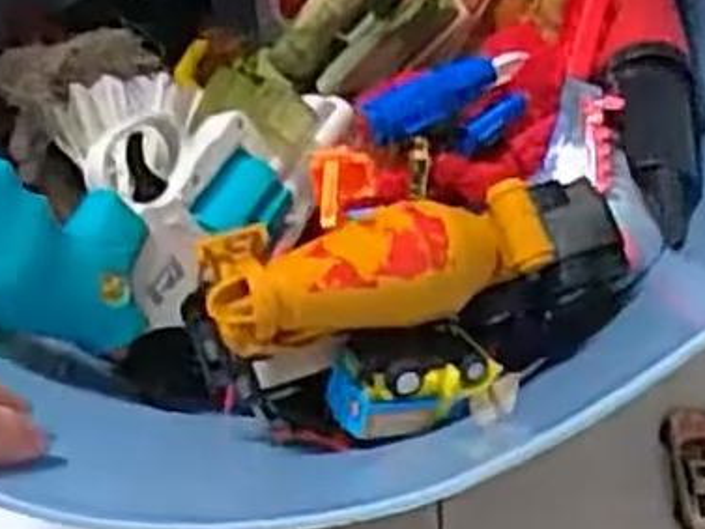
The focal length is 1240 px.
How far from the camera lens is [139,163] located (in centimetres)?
47.7

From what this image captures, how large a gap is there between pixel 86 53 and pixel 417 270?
24.1cm

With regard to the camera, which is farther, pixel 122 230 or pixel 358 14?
pixel 358 14

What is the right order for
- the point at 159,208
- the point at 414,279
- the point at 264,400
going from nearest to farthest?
the point at 414,279, the point at 264,400, the point at 159,208

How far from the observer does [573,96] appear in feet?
1.696

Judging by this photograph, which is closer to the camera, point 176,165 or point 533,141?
point 176,165

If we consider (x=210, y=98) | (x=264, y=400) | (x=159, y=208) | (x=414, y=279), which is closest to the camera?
(x=414, y=279)

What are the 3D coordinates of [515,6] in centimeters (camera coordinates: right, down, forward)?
(7.5, -11.9, 56.7)

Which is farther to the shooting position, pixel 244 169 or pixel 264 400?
pixel 244 169

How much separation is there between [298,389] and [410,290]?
6.5 cm

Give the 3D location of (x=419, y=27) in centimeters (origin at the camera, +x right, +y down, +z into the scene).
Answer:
(3.0, -10.6, 55.1)

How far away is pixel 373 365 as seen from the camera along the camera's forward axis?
39.6 centimetres

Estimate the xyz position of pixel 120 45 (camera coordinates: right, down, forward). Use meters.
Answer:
(-0.105, -0.099, 0.559)

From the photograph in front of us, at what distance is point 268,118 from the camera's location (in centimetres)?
51.1

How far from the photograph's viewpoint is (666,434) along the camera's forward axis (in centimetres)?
62.2

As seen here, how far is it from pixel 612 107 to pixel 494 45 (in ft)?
0.224

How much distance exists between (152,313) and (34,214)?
0.060m

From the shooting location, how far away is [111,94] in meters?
0.519

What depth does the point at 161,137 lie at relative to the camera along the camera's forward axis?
0.490 metres

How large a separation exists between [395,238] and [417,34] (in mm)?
188

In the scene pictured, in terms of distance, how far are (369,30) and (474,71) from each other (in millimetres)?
53

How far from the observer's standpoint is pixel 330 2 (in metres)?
0.538

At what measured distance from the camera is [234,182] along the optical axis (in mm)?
502
